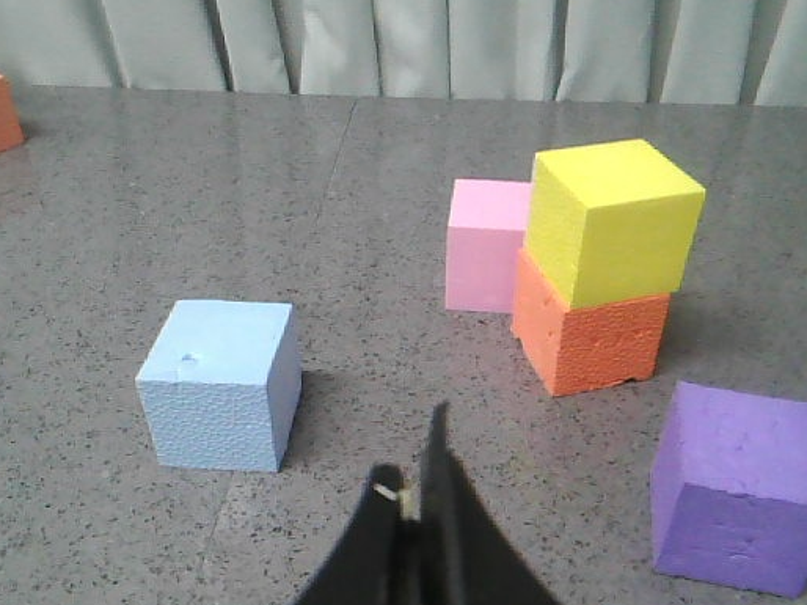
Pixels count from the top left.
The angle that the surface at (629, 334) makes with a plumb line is 1 deg.
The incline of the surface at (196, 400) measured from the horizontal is 90 deg.
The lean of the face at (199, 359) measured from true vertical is 89 deg.
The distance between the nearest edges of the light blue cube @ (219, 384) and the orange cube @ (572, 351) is 13 cm.
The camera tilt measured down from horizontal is 37 deg.
